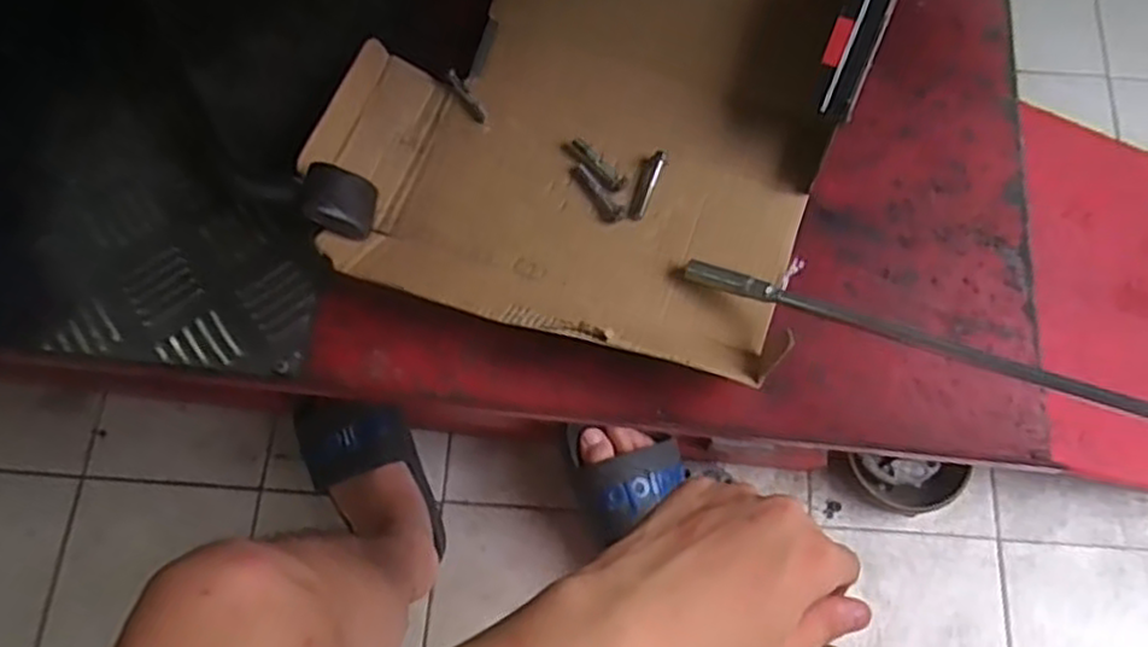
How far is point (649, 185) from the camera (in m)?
0.446
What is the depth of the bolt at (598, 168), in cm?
45.3
